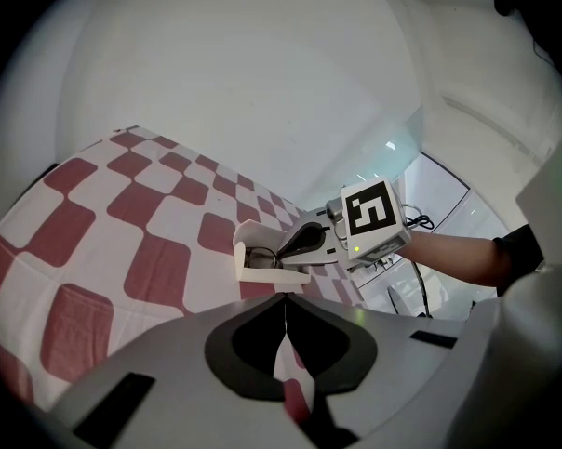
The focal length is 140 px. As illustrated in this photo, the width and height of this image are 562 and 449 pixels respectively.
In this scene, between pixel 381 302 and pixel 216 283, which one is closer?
pixel 216 283

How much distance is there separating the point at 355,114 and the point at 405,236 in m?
1.339

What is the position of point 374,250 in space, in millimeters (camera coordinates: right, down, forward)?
(98, 28, 130)

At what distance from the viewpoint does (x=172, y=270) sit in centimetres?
13.9

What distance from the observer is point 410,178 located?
7.145 ft

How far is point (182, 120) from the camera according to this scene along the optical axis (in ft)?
2.041

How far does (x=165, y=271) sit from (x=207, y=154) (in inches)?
37.41

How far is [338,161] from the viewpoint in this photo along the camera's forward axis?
4.059 feet

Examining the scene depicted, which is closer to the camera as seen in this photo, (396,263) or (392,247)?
(392,247)

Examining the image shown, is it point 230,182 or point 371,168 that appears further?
point 371,168

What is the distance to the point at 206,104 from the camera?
0.613m

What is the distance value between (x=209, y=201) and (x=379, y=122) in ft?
5.291

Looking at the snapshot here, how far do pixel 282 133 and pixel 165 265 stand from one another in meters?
1.059

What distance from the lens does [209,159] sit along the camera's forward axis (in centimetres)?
40.3

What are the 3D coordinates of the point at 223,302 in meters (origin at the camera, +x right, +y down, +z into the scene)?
(-0.072, 0.098, 0.156)

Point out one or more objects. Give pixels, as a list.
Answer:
- glasses (260, 257)

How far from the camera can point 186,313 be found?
118mm

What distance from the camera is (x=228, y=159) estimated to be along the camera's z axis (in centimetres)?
91.5
